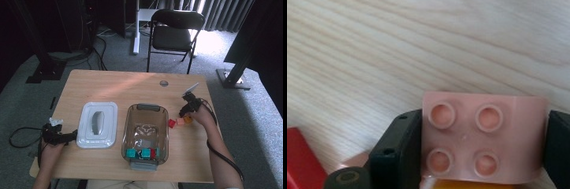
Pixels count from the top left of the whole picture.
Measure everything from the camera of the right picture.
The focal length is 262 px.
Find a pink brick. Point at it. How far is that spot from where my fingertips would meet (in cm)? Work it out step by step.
Where the fingertips would meet: pixel (479, 134), depth: about 11.2 cm
Pink brick: pixel (482, 137), depth: about 8.7 cm
Forward = object depth - fingertip depth = 8.7 - 11.2 = -2.5 cm
Right of the fingertips: about -0.1 cm
Down from the fingertips: about 0.0 cm
Distance = sqrt(forward^2 + right^2 + down^2) = sqrt((-2.5)^2 + (-0.1)^2 + 0.0^2) = 2.5 cm
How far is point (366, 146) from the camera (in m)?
0.118
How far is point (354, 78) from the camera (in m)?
0.115
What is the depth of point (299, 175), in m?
0.106
